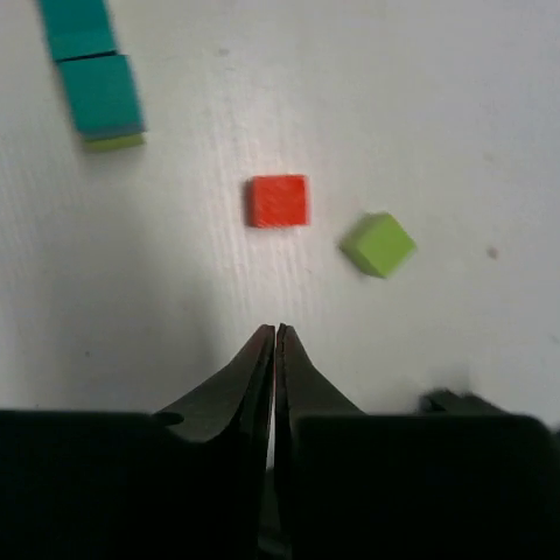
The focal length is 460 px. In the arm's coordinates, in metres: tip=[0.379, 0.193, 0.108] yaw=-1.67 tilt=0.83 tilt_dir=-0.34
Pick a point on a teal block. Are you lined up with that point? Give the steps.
Teal block: at (99, 84)
Spot straight below the gripper: (239, 303)
Gap right in the picture ≈ -0.058 m
Gap up in the picture ≈ 0.090 m
Picture right, in the arm's axes = (cos(yaw), sin(yaw)) = (cos(-1.67), sin(-1.67)) = (-0.099, -0.995)
Picture up, in the arm's axes = (-sin(yaw), cos(yaw)) = (0.995, -0.099)
Move = gap right × picture right + gap up × picture up = -0.058 × (-0.099, -0.995) + 0.090 × (0.995, -0.099) = (0.095, 0.049) m
Target = tip + move = (0.379, 0.193) + (0.095, 0.049) = (0.474, 0.242) m
Length of the move = √(0.095² + 0.049²) = 0.107 m
Lined up (within 0.02 m)? 0.107 ≥ 0.02, so no
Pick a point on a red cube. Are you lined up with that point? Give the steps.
Red cube: at (278, 197)
Spot straight below the gripper: (239, 303)
Gap right in the picture ≈ 0.014 m
Gap up in the picture ≈ 0.052 m
Picture right, in the arm's axes = (cos(yaw), sin(yaw)) = (cos(-1.67), sin(-1.67)) = (-0.099, -0.995)
Picture up, in the arm's axes = (-sin(yaw), cos(yaw)) = (0.995, -0.099)
Move = gap right × picture right + gap up × picture up = 0.014 × (-0.099, -0.995) + 0.052 × (0.995, -0.099) = (0.050, -0.019) m
Target = tip + move = (0.379, 0.193) + (0.050, -0.019) = (0.429, 0.174) m
Length of the move = √(0.050² + (-0.019)²) = 0.053 m
Lined up (within 0.02 m)? 0.053 ≥ 0.02, so no
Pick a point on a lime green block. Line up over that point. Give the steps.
Lime green block: at (377, 244)
Spot straight below the gripper: (239, 303)
Gap right in the picture ≈ 0.064 m
Gap up in the picture ≈ 0.031 m
Picture right, in the arm's axes = (cos(yaw), sin(yaw)) = (cos(-1.67), sin(-1.67)) = (-0.099, -0.995)
Picture up, in the arm's axes = (-sin(yaw), cos(yaw)) = (0.995, -0.099)
Move = gap right × picture right + gap up × picture up = 0.064 × (-0.099, -0.995) + 0.031 × (0.995, -0.099) = (0.025, -0.067) m
Target = tip + move = (0.379, 0.193) + (0.025, -0.067) = (0.404, 0.126) m
Length of the move = √(0.025² + (-0.067)²) = 0.072 m
Lined up already (within 0.02 m)? 0.072 ≥ 0.02, so no
